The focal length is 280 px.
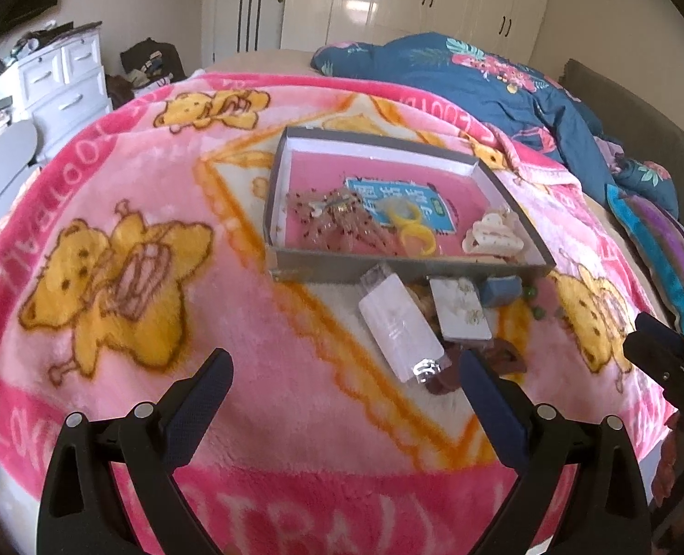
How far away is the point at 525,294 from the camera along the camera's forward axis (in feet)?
0.836

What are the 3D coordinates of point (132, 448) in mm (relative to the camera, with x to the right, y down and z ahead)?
(-52, 43, 46)

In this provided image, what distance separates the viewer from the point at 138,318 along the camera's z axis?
0.553 feet

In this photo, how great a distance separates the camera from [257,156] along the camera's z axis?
338mm

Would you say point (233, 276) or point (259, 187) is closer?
point (233, 276)

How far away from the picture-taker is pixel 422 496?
0.432ft

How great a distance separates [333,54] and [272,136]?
22.58 inches

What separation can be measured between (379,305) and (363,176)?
0.203 meters

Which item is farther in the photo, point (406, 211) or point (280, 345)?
point (406, 211)

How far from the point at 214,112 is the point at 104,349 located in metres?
0.436

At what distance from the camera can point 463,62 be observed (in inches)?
18.88

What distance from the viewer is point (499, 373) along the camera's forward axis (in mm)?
181

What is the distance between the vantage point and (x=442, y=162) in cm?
38.8

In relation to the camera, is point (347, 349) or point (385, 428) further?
point (347, 349)

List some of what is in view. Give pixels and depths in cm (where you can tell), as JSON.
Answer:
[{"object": "small blue box", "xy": [501, 290], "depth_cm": 22.7}, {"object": "yellow ring", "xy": [414, 233]}, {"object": "brown hair clip", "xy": [487, 361]}, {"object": "pink bear blanket", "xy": [159, 268], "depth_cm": 20.6}, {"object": "white earring card", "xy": [461, 311], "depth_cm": 19.2}, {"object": "blue floral duvet", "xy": [505, 92], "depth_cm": 46.9}]

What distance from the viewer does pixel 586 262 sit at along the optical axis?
0.327 meters

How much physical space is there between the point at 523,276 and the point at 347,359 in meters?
0.202

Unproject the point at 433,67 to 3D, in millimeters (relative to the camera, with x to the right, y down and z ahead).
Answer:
(209, -483, 498)
